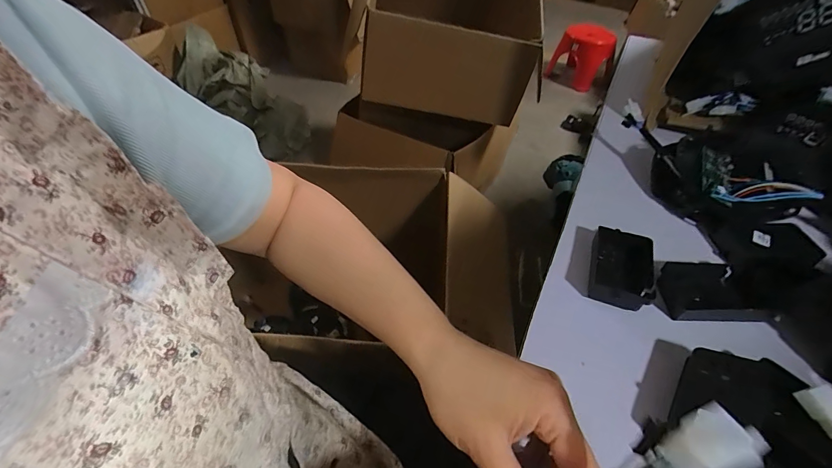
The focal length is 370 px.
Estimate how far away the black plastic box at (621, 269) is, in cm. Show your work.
Edge pixels: (618, 229), (618, 308)
Physical size ~ 8.2 cm
Size in pixels = 308 - 229 = 79 px
Depth = focal length * physical size / size in pixels = 370 * 8.2 / 79 = 38.4 cm
